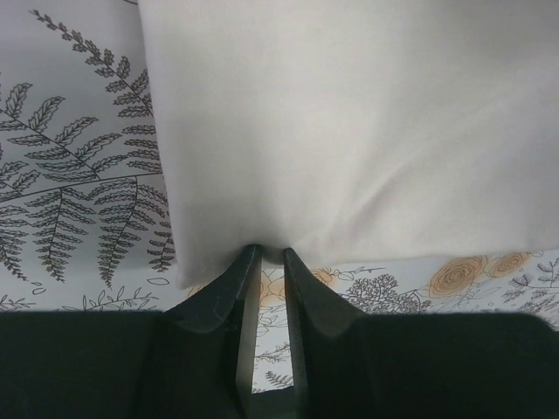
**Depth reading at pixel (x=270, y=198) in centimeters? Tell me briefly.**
13.1 cm or so.

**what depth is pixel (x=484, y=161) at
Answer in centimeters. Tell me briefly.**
Maybe 14.2 cm.

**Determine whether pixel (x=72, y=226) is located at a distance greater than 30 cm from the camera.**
no

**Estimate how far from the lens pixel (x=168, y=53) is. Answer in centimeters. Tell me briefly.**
9.3 cm or so.

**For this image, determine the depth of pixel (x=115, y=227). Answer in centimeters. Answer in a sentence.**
The camera is 12.8 cm from pixel (x=115, y=227).

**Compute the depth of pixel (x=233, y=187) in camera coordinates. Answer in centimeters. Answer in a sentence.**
I'd estimate 12.4 cm.

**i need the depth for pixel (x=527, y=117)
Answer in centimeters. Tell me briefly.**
Roughly 13.5 cm from the viewpoint.

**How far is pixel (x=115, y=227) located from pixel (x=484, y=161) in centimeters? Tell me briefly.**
Estimated: 15.0 cm.

